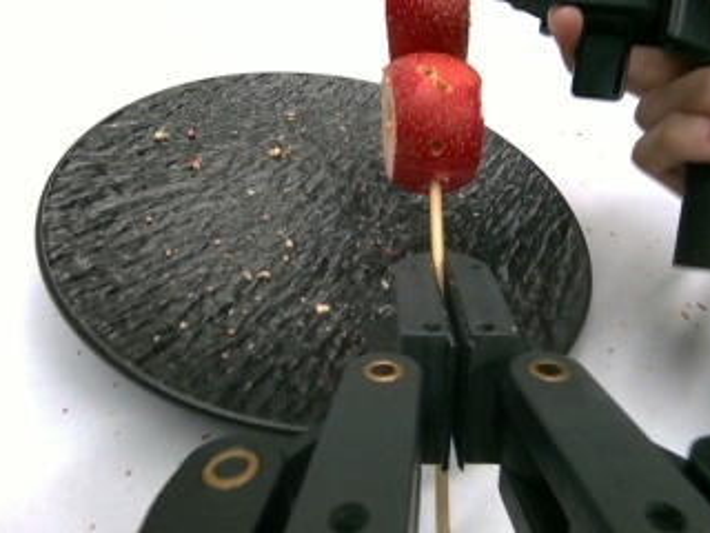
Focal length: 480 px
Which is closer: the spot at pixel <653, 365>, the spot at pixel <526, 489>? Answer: the spot at pixel <526, 489>
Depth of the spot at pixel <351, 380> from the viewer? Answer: 6.8 cm
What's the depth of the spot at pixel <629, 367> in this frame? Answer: 18.3 cm
